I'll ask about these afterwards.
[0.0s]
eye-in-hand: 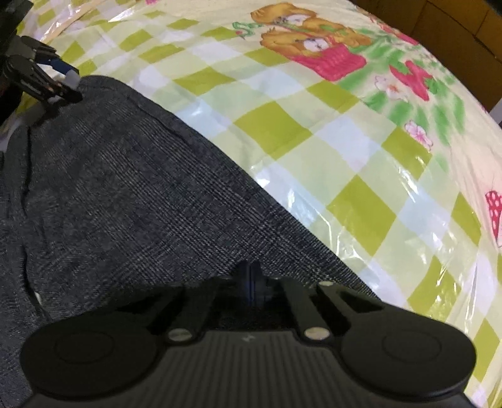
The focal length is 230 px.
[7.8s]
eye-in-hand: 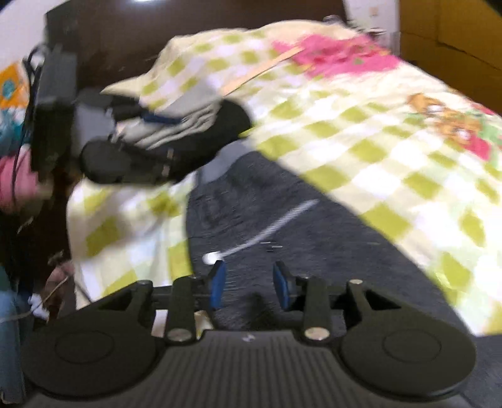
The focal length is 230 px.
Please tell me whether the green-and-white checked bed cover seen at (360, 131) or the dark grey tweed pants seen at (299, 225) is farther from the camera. The green-and-white checked bed cover.
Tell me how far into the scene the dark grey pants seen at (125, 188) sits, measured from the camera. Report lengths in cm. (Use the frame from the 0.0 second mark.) 17.9 centimetres.
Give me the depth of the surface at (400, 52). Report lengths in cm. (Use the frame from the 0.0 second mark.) 36.7 centimetres.
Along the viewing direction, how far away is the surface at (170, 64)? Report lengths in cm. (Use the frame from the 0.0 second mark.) 25.1 centimetres.
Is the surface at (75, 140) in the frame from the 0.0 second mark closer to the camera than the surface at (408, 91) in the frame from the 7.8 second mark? Yes.
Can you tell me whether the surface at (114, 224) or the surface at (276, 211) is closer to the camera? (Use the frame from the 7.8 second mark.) The surface at (276, 211).
